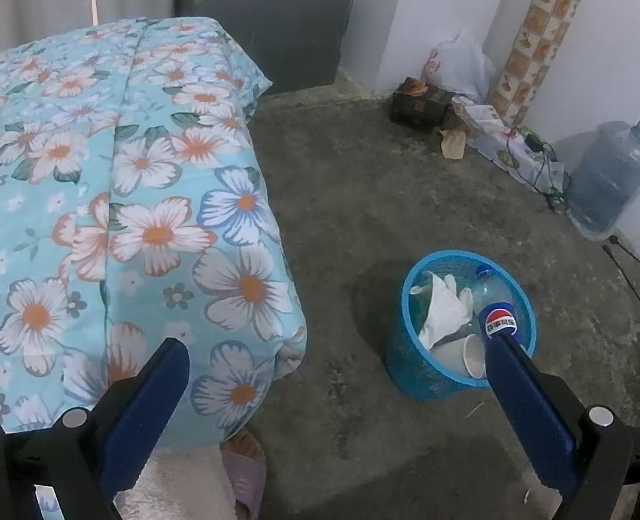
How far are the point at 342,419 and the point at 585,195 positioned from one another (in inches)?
42.82

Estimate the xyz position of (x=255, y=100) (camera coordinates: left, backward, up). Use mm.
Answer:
(130, -667, 311)

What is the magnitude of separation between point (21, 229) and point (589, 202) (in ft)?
4.657

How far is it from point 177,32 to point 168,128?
0.886 feet

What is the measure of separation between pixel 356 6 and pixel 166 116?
1271 millimetres

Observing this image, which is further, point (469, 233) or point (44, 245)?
point (469, 233)

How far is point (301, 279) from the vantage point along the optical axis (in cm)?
81.2

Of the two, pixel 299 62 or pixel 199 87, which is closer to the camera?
pixel 199 87

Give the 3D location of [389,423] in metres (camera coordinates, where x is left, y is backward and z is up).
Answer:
(-0.130, -0.647, -0.315)

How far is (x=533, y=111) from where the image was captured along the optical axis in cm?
124.2

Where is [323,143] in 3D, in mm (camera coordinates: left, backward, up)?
(-11, -1112, 362)

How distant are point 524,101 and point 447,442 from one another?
1.241m

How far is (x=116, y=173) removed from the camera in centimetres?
25.1

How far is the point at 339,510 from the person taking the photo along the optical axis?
0.541 metres

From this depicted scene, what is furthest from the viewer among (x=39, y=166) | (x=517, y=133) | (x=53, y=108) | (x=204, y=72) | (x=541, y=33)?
(x=517, y=133)

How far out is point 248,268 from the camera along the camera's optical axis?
229mm

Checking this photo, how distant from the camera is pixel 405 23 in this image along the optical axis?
111.5 centimetres

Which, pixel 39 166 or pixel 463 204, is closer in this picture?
pixel 39 166

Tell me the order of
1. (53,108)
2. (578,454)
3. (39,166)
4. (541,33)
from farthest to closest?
(541,33)
(53,108)
(39,166)
(578,454)

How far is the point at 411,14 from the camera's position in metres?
1.089

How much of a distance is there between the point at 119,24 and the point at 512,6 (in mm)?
1521

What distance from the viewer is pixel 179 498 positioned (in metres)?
0.203

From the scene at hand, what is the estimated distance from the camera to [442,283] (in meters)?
0.559
